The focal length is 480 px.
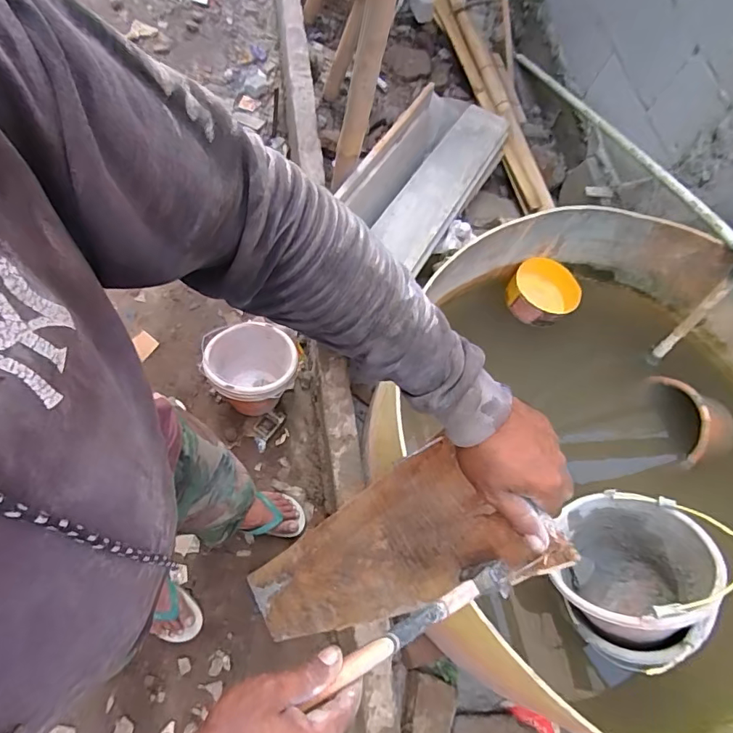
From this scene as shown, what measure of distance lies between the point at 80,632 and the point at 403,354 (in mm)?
297

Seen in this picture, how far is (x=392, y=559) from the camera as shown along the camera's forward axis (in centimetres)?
67.4

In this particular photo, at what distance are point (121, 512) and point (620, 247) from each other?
53.63 inches

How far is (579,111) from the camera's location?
1.854m

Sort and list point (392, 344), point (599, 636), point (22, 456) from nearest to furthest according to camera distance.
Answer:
point (22, 456)
point (392, 344)
point (599, 636)

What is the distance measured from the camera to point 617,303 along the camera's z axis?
58.71 inches

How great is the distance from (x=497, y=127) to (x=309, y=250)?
1.679 meters

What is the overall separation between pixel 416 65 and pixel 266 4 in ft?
2.536

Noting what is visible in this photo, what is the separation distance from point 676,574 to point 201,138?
119.2cm

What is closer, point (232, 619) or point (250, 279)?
point (250, 279)

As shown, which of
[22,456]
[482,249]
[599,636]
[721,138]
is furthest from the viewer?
[721,138]

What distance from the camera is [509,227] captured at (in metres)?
1.162

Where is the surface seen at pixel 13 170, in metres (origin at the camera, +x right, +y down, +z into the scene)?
(-0.147, -0.081, 0.185)

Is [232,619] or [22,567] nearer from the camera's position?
[22,567]

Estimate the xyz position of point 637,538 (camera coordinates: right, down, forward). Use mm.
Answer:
(587, 376, 1116)

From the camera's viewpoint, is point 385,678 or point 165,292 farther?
point 165,292

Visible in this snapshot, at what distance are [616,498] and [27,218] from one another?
1.156 metres

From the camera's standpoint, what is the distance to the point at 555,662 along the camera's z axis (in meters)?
1.173

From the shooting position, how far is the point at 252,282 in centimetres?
35.9

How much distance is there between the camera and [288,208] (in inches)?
13.28

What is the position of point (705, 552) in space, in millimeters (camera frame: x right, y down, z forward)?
(656, 363, 1010)

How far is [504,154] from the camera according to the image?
1.816m

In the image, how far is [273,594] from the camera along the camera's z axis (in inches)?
44.69
